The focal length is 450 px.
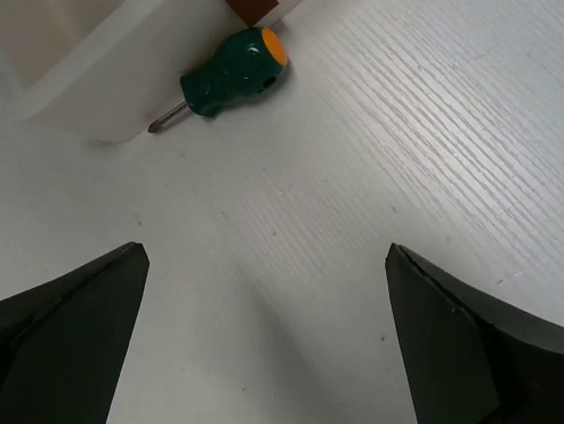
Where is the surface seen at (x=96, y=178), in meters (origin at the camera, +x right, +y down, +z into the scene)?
(-0.124, -0.022, 0.297)

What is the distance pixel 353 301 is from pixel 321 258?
0.093ft

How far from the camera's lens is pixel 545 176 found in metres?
0.212

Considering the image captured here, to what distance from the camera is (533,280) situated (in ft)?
0.702

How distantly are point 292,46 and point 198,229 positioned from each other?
12.1 cm

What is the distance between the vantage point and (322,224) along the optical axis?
0.813 ft

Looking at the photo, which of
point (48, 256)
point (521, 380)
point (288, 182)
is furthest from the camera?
point (48, 256)

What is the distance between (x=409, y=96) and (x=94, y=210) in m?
0.211

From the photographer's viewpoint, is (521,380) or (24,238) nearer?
(521,380)

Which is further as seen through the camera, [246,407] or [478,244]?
[246,407]

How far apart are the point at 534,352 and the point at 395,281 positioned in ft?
0.255

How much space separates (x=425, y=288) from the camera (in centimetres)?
11.2

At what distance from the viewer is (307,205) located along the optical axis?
0.250m

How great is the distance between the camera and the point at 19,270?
31.9 cm

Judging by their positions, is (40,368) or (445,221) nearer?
(40,368)

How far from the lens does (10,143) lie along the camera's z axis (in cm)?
32.2

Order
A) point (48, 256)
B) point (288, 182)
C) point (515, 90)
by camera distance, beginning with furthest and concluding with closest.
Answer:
point (48, 256), point (288, 182), point (515, 90)

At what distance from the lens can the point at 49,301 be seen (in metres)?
0.094

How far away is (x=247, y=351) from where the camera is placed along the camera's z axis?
26.2 cm

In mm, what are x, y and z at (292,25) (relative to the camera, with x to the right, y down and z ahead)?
(6, -107, 254)

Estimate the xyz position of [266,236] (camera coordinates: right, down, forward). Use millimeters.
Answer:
(-9, 14, 258)

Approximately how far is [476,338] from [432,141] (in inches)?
6.45

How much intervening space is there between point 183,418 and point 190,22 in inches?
8.98
